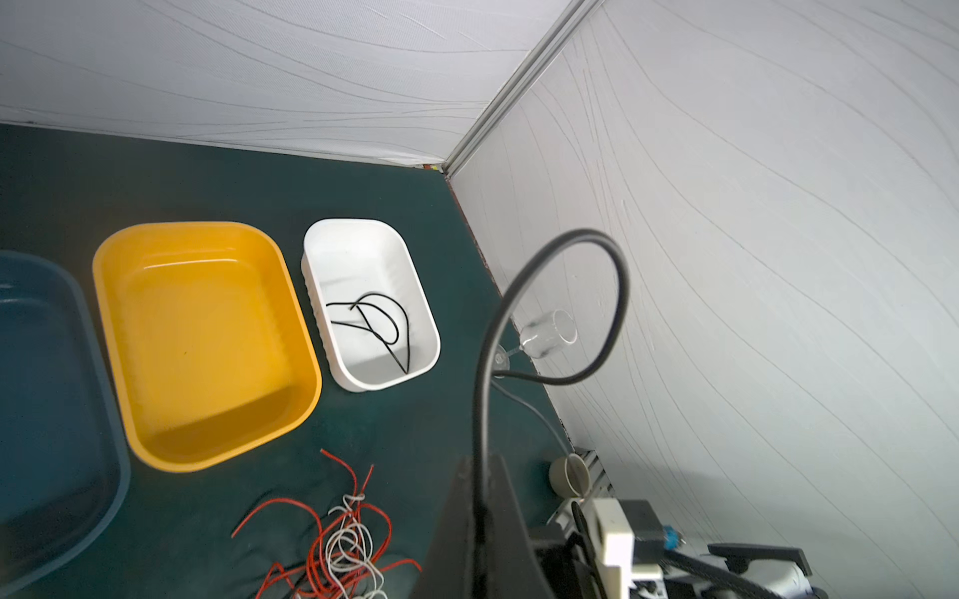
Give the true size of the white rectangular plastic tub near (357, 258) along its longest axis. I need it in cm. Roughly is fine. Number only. 25
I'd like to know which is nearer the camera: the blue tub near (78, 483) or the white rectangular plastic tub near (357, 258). blue tub
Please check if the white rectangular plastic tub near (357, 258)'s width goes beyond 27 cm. No
